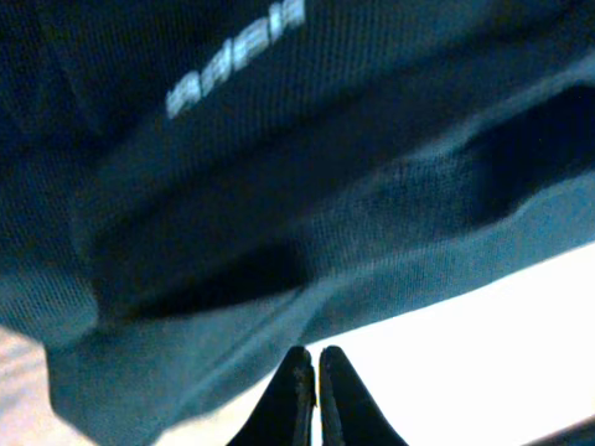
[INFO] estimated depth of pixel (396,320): 6.2 inches
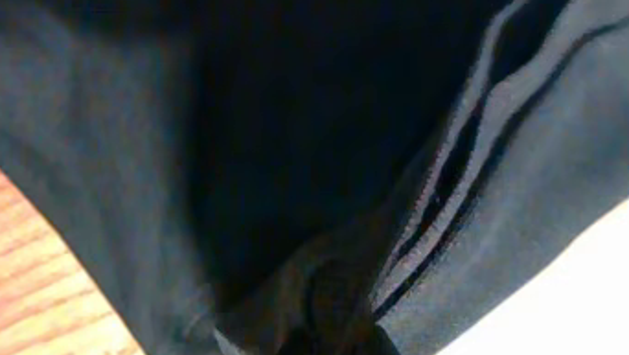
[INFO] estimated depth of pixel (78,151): 6.6 inches
